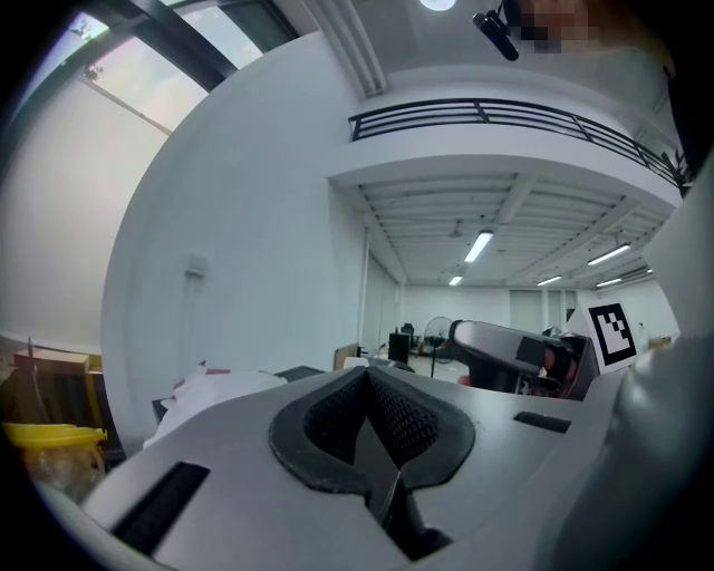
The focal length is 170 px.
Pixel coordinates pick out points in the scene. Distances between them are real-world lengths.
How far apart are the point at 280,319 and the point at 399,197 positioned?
80.24 inches

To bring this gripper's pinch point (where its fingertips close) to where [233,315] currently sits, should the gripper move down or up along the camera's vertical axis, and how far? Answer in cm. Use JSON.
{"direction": "down", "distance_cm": 11.3}

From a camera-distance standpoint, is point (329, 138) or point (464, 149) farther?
point (329, 138)

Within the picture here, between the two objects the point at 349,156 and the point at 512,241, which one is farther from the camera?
the point at 512,241

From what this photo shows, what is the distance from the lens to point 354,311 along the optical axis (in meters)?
2.23

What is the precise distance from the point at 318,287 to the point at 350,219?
1.07m

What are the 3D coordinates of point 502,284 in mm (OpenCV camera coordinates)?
(4798, 34, 4805)

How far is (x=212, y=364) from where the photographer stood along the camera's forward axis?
2.066 feet

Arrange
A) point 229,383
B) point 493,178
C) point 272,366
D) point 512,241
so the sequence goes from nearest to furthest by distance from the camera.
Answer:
point 229,383
point 272,366
point 493,178
point 512,241

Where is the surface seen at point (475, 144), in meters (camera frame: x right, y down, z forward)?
(0.957, -1.177, 1.016)

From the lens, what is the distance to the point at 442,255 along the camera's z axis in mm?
3853

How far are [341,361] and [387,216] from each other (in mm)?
2208

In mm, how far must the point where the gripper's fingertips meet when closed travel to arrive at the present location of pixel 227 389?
363

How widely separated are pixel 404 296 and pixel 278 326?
5.24 m

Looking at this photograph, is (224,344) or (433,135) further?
(433,135)

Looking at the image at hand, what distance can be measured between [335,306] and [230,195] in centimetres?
134.0

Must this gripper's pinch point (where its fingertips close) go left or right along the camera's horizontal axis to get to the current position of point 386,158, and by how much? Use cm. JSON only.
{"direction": "right", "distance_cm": 21.2}

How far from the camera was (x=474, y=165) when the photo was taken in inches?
44.41

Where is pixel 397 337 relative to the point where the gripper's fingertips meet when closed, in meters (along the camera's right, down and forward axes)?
(0.694, 0.998, 3.085)

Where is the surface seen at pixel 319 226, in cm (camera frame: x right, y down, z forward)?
(-38.5, -52.1, 147.1)

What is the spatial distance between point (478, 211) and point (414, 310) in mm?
4119

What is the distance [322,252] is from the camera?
1.54 meters

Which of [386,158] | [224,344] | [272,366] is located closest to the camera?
[224,344]

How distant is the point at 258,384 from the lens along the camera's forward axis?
31.0cm

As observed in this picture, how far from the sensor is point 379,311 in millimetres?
4006

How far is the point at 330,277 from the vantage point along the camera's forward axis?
66.12 inches

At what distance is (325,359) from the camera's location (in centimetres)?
157.3
